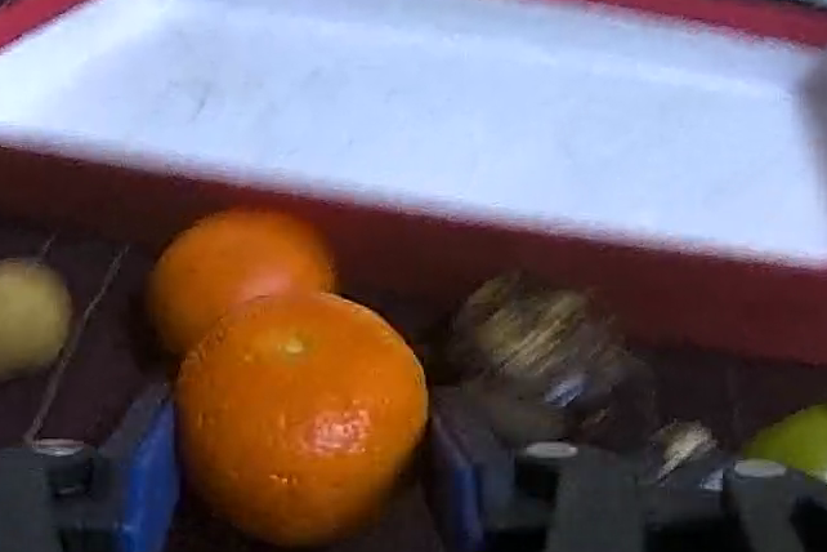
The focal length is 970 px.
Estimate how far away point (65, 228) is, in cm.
27.6
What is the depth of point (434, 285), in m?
0.24
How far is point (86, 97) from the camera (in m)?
0.36
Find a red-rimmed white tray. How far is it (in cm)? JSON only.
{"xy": [720, 165], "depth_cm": 30.8}
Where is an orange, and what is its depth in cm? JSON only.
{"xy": [299, 404], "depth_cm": 12.6}
